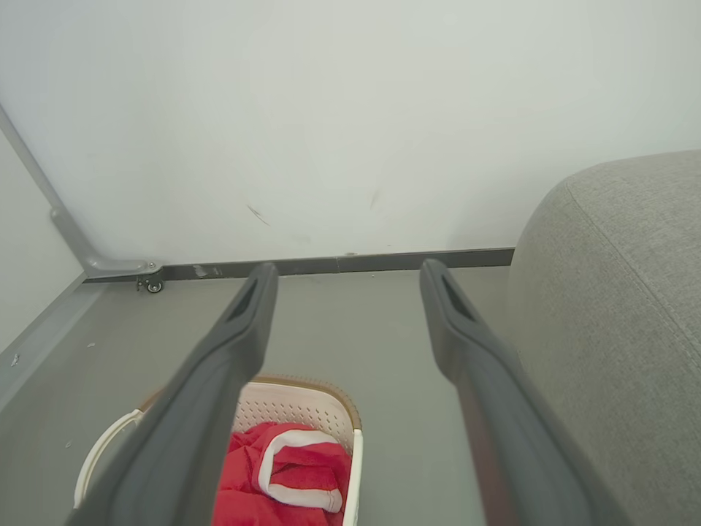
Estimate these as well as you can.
When the spot at (357, 55) and the clothing at (285, 471) are compared by distance to the camera, the closer is the clothing at (285, 471).
The range from the camera to the spot at (640, 447) is 241 millimeters.
From the lens, the spot at (44, 437) is about 623 millimeters away.
The spot at (410, 116) appears at a camera distance of 679 millimeters.
Seen from the camera, the spot at (17, 110) lies further off than the spot at (671, 265) by about 470 millimeters.
The distance between the camera and the spot at (498, 308) comes out to 742 millimeters.
